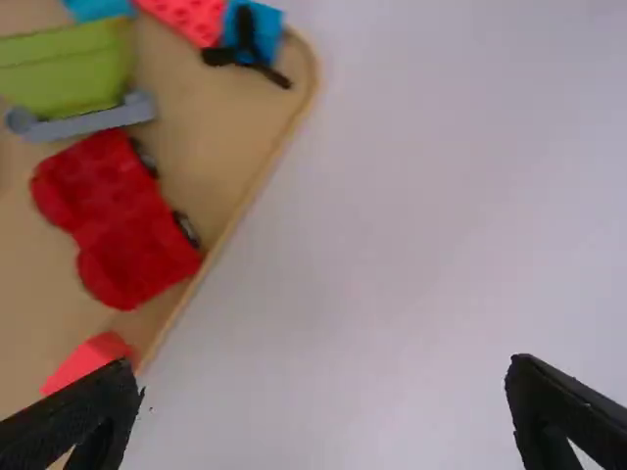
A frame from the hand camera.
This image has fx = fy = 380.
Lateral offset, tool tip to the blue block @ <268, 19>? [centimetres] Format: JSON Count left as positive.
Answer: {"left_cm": 3}
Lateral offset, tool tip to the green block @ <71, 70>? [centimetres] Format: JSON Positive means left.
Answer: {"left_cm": 12}
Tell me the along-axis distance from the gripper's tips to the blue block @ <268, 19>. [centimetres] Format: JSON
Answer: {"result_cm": 17}
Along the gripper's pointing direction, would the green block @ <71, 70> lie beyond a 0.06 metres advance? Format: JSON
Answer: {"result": true}
